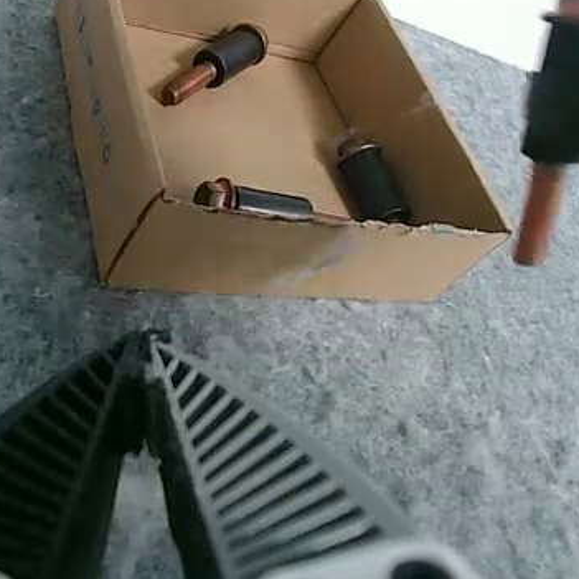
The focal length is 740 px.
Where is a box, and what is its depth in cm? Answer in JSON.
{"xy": [96, 91], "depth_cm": 26.6}
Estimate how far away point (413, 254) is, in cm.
27.4
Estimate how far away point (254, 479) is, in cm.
9.3
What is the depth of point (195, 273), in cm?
25.4
